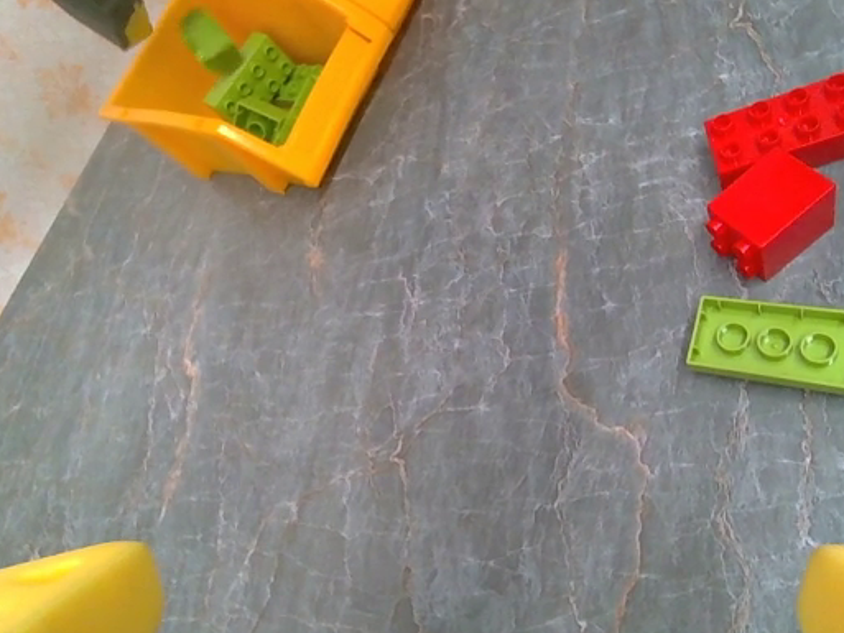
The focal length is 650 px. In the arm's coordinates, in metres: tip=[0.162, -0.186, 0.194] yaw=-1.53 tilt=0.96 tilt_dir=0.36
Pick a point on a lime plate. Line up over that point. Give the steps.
Lime plate: pixel (779, 341)
Going straight down, the gripper lands at: (684, 609)
Error right in the image: about 0.053 m
Error up in the image: about 0.099 m
Image right, in the arm's axes = (cos(yaw), sin(yaw)) = (cos(-1.53), sin(-1.53)) = (0.041, -0.999)
Image up, in the arm's axes = (-sin(yaw), cos(yaw)) = (0.999, 0.041)
Move = error right * image right + error up * image up = 0.053 * (0.041, -0.999) + 0.099 * (0.999, 0.041) = (0.101, -0.049) m
New position = tip + move = (0.162, -0.186) + (0.101, -0.049) = (0.263, -0.235) m
Distance to move = sqrt(0.101^2 + (-0.049)^2) = 0.112 m
Already lined up (within 0.02 m)? 0.112 >= 0.02, so no
